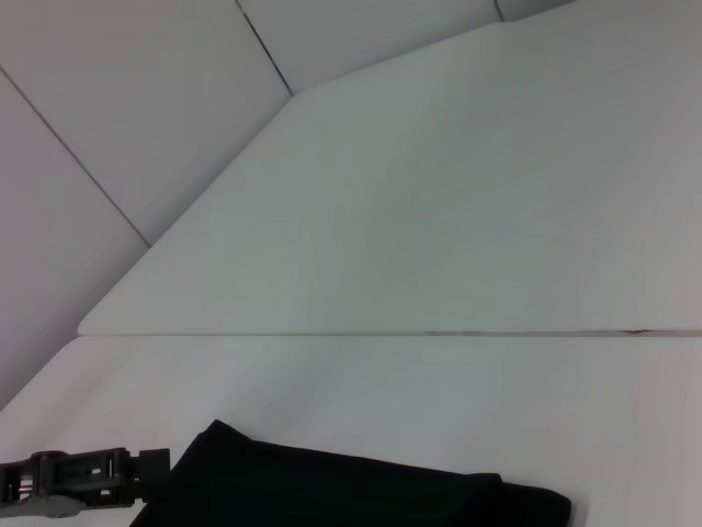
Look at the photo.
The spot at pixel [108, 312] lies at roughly 33.6 inches from the camera.
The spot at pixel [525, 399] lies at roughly 15.7 inches from the camera.
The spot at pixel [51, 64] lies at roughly 34.6 inches from the camera.
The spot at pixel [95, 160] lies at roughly 36.6 inches from the camera.
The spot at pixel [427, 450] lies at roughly 16.0 inches from the camera.
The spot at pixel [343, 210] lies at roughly 28.8 inches from the camera.
